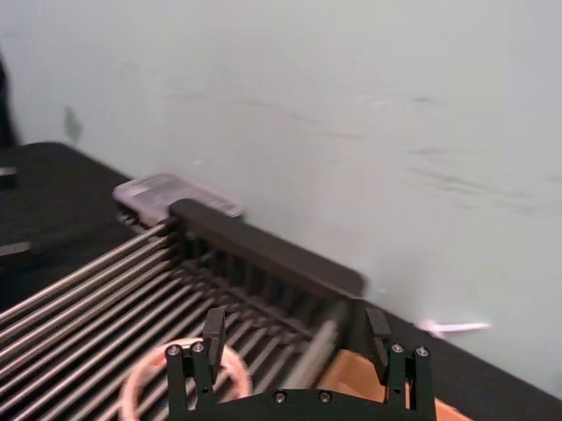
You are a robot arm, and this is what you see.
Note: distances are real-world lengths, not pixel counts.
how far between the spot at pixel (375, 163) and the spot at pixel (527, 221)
About 132 mm.
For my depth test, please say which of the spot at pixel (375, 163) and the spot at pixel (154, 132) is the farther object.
The spot at pixel (154, 132).
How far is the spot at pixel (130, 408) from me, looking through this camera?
About 249 mm.
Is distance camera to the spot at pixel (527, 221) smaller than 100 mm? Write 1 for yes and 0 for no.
0
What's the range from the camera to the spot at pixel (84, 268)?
About 288 mm.
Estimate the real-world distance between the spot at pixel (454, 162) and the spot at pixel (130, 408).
About 315 mm.
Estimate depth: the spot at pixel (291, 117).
About 365 mm.
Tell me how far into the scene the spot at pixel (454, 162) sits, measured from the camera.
About 286 mm.
